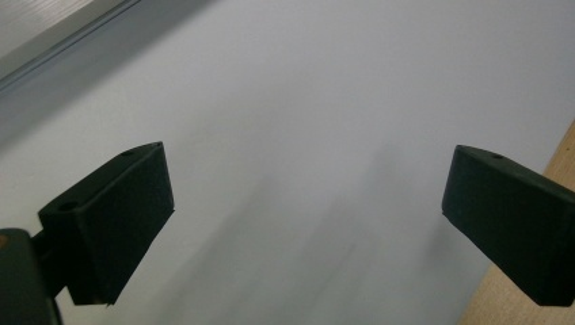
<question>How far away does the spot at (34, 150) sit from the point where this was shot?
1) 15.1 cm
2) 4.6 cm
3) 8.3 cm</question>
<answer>1</answer>
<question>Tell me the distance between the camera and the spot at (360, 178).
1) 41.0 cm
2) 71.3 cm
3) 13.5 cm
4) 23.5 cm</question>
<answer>3</answer>
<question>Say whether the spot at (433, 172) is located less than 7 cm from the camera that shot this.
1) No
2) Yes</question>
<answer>1</answer>
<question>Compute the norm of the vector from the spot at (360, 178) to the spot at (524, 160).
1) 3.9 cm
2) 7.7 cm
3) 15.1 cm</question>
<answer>2</answer>
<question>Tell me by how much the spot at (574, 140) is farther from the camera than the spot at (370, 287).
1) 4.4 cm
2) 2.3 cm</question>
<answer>2</answer>
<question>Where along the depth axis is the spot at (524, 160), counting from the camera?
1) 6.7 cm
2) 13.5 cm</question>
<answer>2</answer>
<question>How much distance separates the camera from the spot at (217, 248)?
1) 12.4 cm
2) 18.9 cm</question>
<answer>1</answer>
